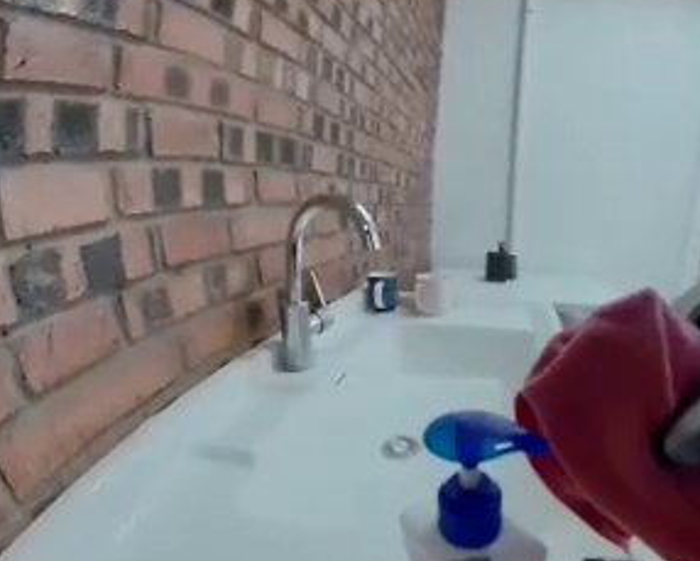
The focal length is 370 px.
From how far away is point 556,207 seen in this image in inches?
63.69

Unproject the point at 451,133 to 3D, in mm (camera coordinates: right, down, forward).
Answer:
(434, -720, 1788)

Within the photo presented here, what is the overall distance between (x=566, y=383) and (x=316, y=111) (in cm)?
78.0

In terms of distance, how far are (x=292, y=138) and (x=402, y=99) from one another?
72.7 cm

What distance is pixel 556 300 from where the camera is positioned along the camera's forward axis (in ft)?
3.58

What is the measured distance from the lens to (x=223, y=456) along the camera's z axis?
16.13 inches

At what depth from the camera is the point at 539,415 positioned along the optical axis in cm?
11.2

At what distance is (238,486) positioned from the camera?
366 mm

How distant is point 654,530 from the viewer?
83 mm

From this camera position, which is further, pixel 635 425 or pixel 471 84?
pixel 471 84

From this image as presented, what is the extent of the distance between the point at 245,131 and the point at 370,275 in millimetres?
490

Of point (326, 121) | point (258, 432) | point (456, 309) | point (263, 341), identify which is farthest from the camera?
point (456, 309)

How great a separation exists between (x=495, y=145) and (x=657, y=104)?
32.25 inches

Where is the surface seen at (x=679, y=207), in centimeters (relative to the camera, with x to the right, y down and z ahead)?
(151.2, -48.7, 136.8)

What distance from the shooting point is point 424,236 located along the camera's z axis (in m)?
1.75

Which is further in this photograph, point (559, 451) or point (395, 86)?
point (395, 86)

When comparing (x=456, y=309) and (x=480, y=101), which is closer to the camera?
(x=456, y=309)

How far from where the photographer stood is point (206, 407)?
18.49 inches

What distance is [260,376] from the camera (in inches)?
22.46

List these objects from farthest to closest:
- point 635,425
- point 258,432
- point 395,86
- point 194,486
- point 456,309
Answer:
point 395,86
point 456,309
point 258,432
point 194,486
point 635,425

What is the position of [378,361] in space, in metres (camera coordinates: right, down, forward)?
(0.050, 0.157, 0.745)

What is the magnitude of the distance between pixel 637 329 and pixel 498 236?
1779 mm

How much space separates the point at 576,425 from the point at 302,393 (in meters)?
0.47
